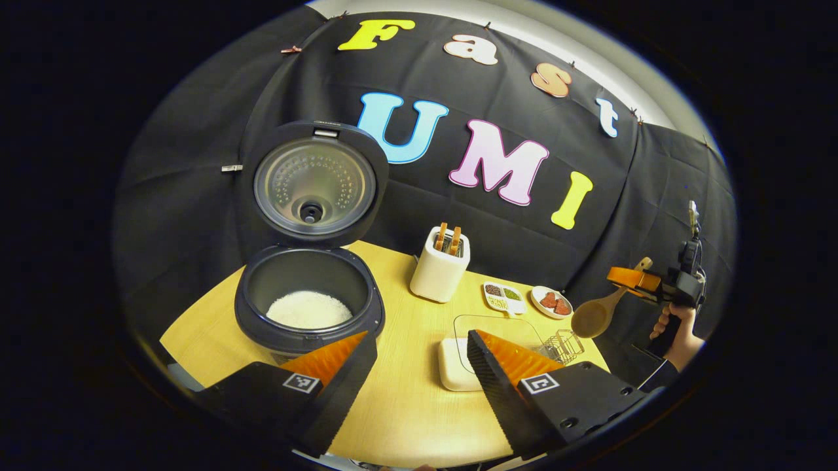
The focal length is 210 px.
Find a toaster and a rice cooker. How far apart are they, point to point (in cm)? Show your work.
Toaster: at (440, 265), depth ≈ 51.7 cm
Rice cooker: at (308, 298), depth ≈ 36.6 cm
Gap in the image plane ≈ 28.5 cm
Depth gap = 51.7 − 36.6 = 15.1 cm
Total distance = √(gap in the image plane² + depth gap²) = √(28.5² + 15.1²) = 32.3 cm
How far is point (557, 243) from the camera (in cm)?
83.6
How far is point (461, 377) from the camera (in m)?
0.296
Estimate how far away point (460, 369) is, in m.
0.318
